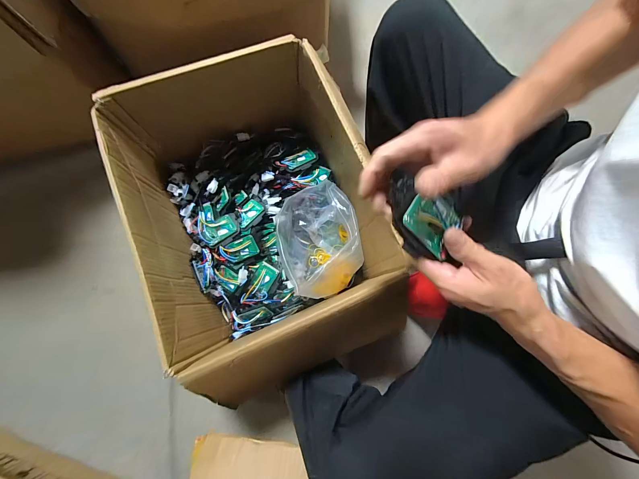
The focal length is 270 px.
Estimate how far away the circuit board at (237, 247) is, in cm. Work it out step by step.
Edge pixels: (221, 257), (256, 242)
Actual span ≈ 9.3 cm
Span in pixels = √((256 - 221)² + (257 - 242)²) = 38 px
Depth = focal length · actual span / span in pixels = 270 · 9.3 / 38 = 66.1 cm
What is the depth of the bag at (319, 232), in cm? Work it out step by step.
Edge pixels: (325, 179), (325, 298)
Actual span ≈ 27.6 cm
Span in pixels = 298 - 179 = 119 px
Depth = focal length · actual span / span in pixels = 270 · 27.6 / 119 = 62.6 cm
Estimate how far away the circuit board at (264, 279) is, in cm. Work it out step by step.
Edge pixels: (271, 265), (256, 291)
Actual span ≈ 7.6 cm
Span in pixels = √((271 - 256)² + (291 - 265)²) = 30 px
Depth = focal length · actual span / span in pixels = 270 · 7.6 / 30 = 68.4 cm
